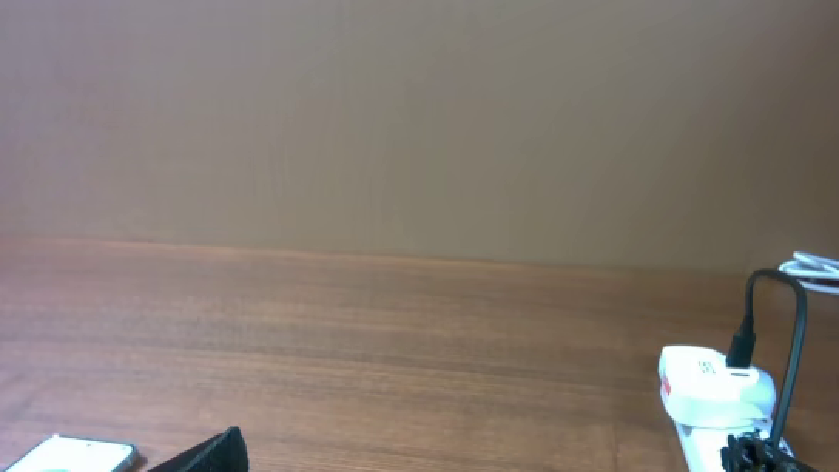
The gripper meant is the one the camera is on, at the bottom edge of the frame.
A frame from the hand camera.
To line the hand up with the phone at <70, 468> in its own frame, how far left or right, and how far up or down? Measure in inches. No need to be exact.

10 inches to the left, 7 inches down.

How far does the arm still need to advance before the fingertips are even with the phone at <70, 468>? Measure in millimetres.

162 millimetres.

